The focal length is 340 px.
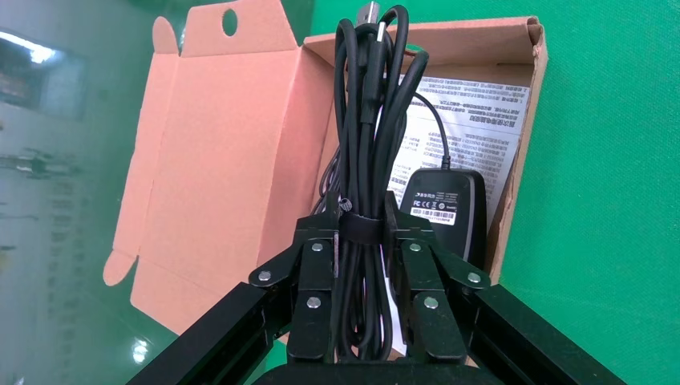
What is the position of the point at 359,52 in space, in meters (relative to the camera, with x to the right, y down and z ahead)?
(0.010, -0.058, 0.143)

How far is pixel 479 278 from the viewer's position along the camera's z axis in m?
0.11

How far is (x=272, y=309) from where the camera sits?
103mm

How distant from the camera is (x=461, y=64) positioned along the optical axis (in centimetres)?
25.1

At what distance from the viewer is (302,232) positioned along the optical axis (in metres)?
0.13

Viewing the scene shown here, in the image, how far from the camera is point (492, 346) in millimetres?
96

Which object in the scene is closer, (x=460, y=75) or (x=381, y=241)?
(x=381, y=241)

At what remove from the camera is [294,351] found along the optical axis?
7.8 cm

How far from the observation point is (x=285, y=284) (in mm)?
107

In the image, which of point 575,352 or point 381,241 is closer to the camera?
point 575,352

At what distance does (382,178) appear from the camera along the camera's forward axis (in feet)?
0.48

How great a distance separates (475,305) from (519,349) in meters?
0.02

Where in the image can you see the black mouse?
(445, 205)

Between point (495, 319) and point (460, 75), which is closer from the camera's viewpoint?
point (495, 319)

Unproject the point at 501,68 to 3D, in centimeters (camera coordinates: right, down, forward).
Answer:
(11.3, -8.4, 23.5)

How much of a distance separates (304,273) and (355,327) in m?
0.07

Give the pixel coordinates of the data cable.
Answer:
(369, 120)

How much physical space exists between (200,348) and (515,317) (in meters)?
0.08

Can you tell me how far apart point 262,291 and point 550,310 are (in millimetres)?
216
